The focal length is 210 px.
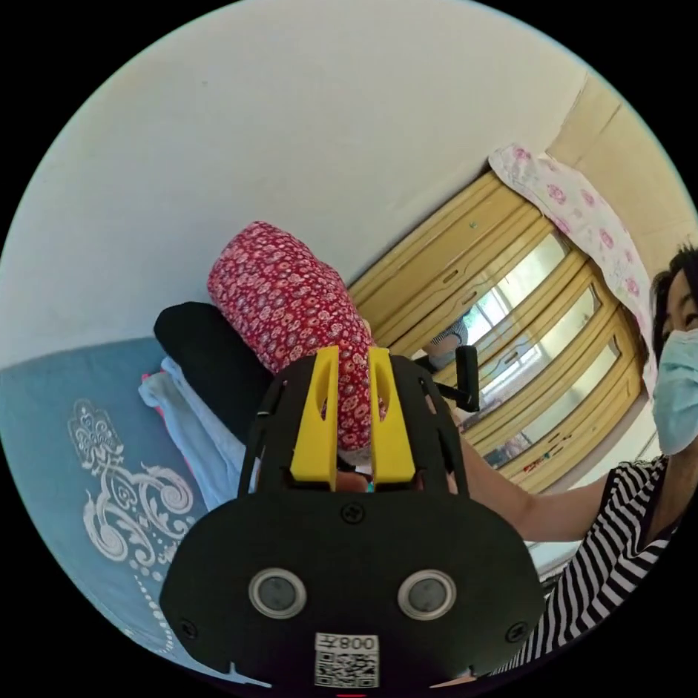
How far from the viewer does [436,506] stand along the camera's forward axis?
45 mm

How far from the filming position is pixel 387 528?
0.041 metres

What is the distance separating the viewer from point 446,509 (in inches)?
1.70

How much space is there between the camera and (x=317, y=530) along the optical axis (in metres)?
0.041

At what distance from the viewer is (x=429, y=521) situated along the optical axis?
0.041 metres

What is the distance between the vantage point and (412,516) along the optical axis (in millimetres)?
43

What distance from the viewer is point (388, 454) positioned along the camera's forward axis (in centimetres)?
6.7

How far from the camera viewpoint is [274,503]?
4.7 centimetres

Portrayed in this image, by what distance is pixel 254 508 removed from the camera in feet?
0.146
